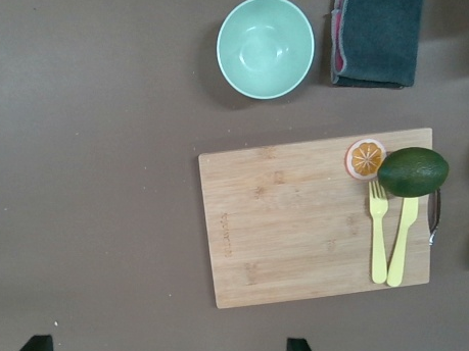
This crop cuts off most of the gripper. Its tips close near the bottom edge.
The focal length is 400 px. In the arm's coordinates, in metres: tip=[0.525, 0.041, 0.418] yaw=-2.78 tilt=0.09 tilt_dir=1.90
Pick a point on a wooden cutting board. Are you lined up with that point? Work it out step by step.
Wooden cutting board: pixel (289, 222)
Spot straight below the gripper: (190, 184)
Offset right in the image ≈ 0.144 m
Offset up in the image ≈ -0.057 m
Image right, in the arm's axes = (cos(yaw), sin(yaw)) = (cos(-2.78), sin(-2.78)) = (-0.935, -0.354)
Image up, in the arm's axes = (-sin(yaw), cos(yaw)) = (0.354, -0.935)
Move = offset right × image right + offset up × image up = 0.144 × (-0.935, -0.354) + (-0.057) × (0.354, -0.935) = (-0.155, 0.002) m
Target = tip + move = (0.525, 0.041) + (-0.155, 0.002) = (0.370, 0.043) m
Length of the move = √((-0.155)² + 0.002²) = 0.155 m
Lined up (within 0.02 m)? 0.155 ≥ 0.02, so no
